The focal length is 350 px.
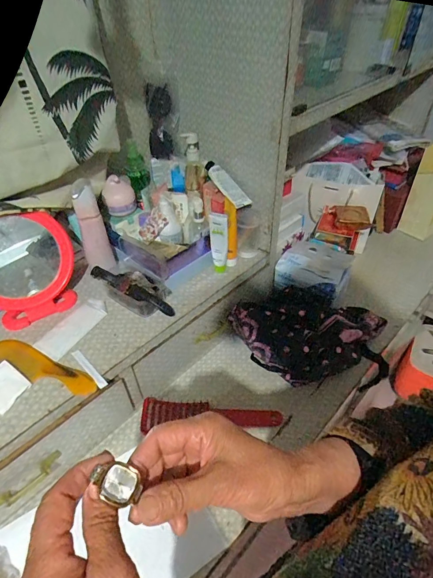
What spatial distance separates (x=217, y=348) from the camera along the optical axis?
2.507ft

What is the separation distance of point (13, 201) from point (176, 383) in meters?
0.445

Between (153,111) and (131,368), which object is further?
(153,111)

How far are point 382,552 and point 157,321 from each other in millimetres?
462

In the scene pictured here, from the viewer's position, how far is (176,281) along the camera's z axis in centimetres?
68.5

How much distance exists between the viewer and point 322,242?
0.900m

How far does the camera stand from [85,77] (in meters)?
0.554

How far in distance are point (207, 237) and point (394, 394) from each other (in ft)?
3.316

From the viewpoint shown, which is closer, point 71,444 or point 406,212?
point 71,444

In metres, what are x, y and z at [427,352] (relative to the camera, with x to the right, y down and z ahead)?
(0.785, 0.237, 1.303)

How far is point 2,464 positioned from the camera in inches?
18.61

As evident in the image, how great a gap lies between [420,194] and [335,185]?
0.350 metres

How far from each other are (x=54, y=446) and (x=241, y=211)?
1.676 feet

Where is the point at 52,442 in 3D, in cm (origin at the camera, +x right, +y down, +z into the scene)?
(-24.6, 22.9, 52.6)

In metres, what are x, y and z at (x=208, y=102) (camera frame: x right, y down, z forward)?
(-0.015, -0.340, 0.641)

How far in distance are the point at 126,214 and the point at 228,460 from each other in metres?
0.561

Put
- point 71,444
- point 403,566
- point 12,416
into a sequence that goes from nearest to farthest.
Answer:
1. point 403,566
2. point 12,416
3. point 71,444

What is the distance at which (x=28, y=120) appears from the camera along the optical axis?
1.827 ft

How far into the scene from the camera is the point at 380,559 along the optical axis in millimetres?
214

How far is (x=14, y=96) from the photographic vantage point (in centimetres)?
53.9

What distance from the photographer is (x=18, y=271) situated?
0.613 meters

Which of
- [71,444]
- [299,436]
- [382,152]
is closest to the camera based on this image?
[71,444]
